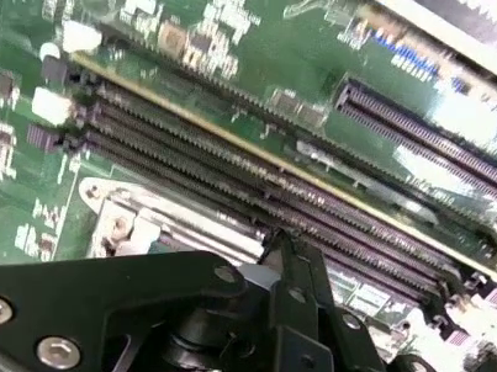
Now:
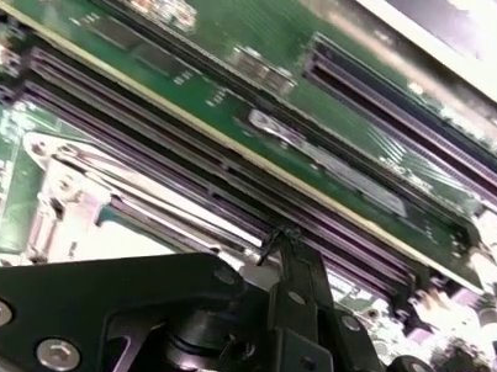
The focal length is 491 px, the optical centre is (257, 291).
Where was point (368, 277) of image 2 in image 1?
[403, 289]
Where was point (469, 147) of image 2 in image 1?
[487, 159]
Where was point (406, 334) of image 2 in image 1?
[444, 338]
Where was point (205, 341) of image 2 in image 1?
moved
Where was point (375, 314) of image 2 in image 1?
[410, 326]
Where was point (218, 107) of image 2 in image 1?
[266, 140]
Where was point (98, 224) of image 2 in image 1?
hidden
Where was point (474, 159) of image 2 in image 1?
[493, 169]
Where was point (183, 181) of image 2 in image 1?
[228, 212]
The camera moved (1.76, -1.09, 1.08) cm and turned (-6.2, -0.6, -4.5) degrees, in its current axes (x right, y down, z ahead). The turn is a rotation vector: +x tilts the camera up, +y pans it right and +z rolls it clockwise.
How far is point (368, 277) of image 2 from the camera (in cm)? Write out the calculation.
Same point in image 1: (403, 289)
Lens distortion: small
With the camera's turn undone = (403, 289) rotated by (6.2, 0.6, 4.5) degrees = (411, 247)
Disparity in x = 411 - 368 = 43 px
Pixels from centre = 411 - 257 = 154 px
Depth = (focal length * move right - pixels from centre * move ahead) / disparity = (491 * 1.76 - 154 * 1.08) / 43 = (864.16 - 166.32) / 43 = 697.84 / 43 = 16.2 cm
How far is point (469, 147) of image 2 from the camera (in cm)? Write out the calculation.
Same point in image 1: (487, 159)
Lens distortion: small
With the camera's turn undone = (487, 159) rotated by (6.2, 0.6, 4.5) degrees = (513, 119)
Disparity in x = 513 - 469 = 44 px
Pixels from centre = 513 - 257 = 256 px
Depth = (focal length * move right - pixels from centre * move ahead) / disparity = (491 * 1.76 - 256 * 1.08) / 44 = (864.16 - 276.48) / 44 = 587.68 / 44 = 13.4 cm
